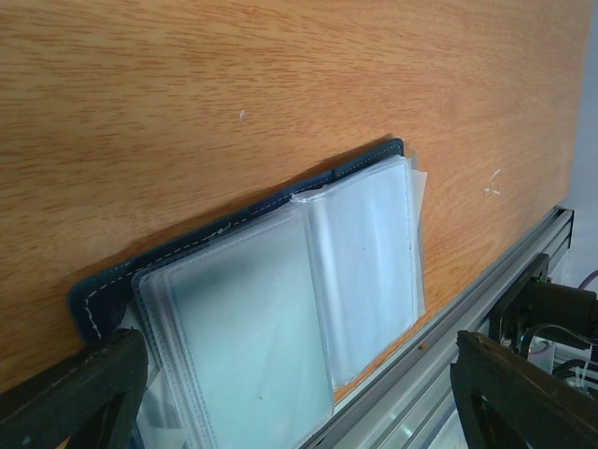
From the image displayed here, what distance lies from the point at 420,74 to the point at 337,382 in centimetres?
16.3

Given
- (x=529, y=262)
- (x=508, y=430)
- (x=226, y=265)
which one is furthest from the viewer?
(x=529, y=262)

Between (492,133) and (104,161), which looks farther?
(492,133)

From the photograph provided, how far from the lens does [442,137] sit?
0.228m

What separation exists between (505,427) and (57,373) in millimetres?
93

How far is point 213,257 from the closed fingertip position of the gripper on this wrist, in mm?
35

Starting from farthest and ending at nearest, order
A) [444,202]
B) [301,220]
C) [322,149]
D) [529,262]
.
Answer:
[529,262], [444,202], [322,149], [301,220]

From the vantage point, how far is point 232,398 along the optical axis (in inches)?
4.62

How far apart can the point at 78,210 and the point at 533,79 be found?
41.5 centimetres

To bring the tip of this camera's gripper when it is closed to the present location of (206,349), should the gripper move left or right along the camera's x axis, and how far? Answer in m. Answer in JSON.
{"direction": "left", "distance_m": 0.027}

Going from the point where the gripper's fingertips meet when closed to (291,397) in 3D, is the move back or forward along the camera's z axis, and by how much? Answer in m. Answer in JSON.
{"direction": "forward", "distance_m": 0.041}

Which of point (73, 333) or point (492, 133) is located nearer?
point (73, 333)

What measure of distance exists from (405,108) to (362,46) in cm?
4.6

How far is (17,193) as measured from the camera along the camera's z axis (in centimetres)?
8.1

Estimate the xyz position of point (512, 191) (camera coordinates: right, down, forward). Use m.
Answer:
(0.211, -0.030, 0.353)

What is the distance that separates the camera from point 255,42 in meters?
0.120

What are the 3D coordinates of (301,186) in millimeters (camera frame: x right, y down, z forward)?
(2, -13, 141)

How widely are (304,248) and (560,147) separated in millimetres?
511

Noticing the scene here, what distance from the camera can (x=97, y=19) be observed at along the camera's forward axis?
0.087m

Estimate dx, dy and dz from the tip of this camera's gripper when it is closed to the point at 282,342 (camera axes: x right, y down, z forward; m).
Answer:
(-0.005, 0.009, 0.034)

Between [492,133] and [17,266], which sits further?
[492,133]

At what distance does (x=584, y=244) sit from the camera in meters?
0.628

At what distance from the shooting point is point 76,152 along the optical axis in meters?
0.088

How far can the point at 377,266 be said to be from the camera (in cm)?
17.0

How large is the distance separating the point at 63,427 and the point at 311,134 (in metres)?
0.117

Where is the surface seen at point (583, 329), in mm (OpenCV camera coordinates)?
(281, 105, 355)

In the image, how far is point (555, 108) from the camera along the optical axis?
1.435 feet
